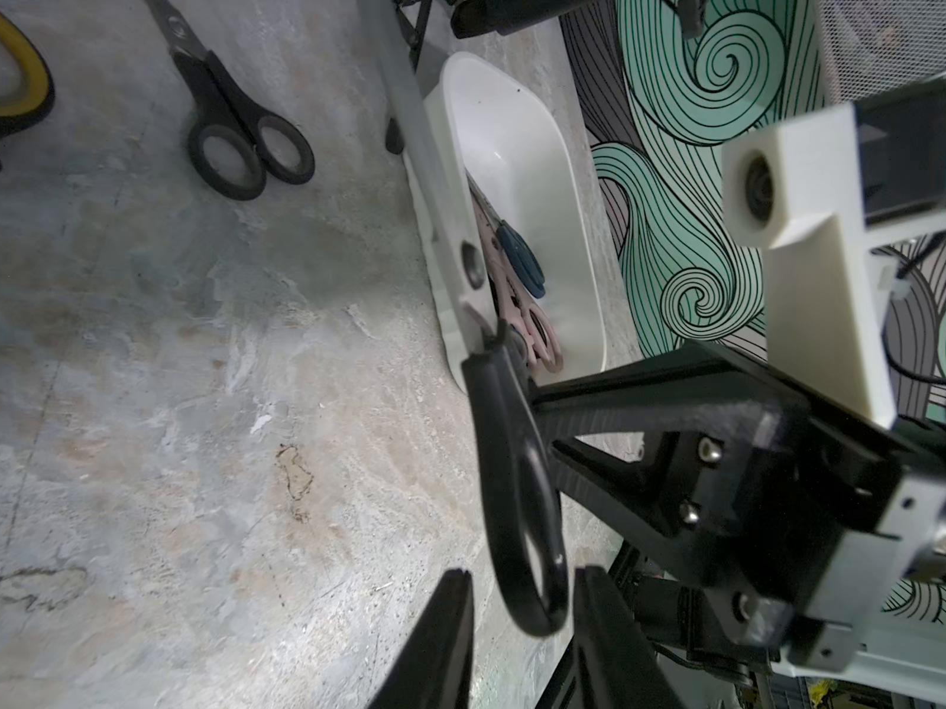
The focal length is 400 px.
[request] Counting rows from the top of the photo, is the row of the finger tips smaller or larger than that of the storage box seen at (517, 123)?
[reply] larger
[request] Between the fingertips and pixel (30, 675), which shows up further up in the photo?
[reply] the fingertips
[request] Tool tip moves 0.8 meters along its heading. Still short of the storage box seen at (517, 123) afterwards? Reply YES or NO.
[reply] NO
